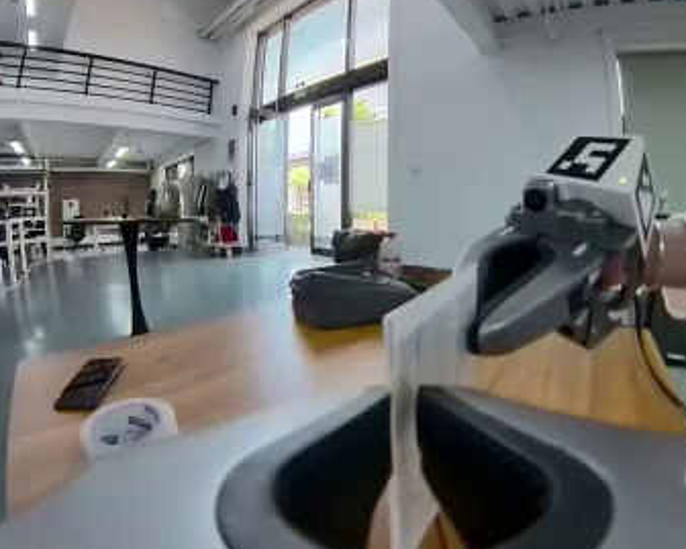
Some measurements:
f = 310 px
Input: Which of point [150, 113] and point [633, 92] is at the greater distance from the camera?
Output: point [150, 113]
Input: Compare point [156, 137] with point [411, 354]: which one is closer to the camera?
Output: point [411, 354]
Input: What is the distance between point [205, 41] and point [411, 354], measured point to point in feet?
Output: 23.8 ft
Input: I want to know how far point [629, 86] is from the camera. (Unit: feet)
Output: 5.1 ft
Input: Work out which of point [631, 354] and point [205, 41] is closer to the camera.
Output: point [631, 354]
Input: What's the length of the vector from point [633, 92] to point [629, 86] in feet?
Output: 0.2 ft
